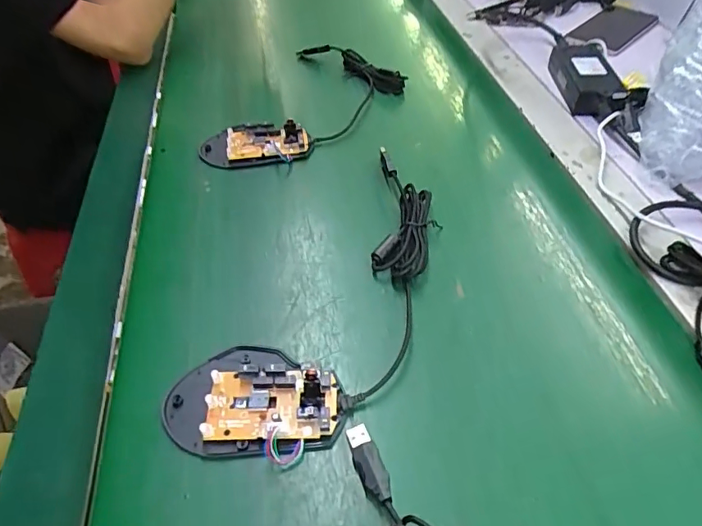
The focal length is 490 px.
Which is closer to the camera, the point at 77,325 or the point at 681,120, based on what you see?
the point at 77,325

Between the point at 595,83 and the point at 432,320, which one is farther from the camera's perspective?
the point at 595,83

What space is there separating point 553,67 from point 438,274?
13.48 inches

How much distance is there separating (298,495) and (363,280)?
16.0 centimetres

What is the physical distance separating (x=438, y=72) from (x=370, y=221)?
0.699 feet

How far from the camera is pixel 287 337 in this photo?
344mm

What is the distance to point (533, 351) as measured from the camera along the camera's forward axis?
1.123 ft

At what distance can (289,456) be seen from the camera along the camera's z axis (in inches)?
11.28

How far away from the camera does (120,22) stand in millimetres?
884

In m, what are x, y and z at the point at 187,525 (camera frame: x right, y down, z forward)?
(-0.089, 0.143, 0.266)

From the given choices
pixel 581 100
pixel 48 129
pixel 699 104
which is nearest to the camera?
pixel 699 104

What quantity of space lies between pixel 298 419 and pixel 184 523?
8.2 cm

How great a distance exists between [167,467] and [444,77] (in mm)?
510

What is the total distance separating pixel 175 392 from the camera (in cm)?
31.3

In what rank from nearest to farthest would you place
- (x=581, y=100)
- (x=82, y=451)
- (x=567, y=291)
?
(x=82, y=451)
(x=567, y=291)
(x=581, y=100)

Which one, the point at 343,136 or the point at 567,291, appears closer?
the point at 567,291

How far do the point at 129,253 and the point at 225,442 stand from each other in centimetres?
20.4

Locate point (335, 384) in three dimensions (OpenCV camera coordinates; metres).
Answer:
(-0.010, 0.078, 0.312)

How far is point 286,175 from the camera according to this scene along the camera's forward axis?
0.48m

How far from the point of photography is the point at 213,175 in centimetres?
48.2

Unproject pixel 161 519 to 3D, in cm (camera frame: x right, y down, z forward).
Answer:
(-10.5, 14.2, 27.0)

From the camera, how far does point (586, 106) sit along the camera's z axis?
51.2 cm

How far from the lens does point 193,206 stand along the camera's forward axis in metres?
0.46
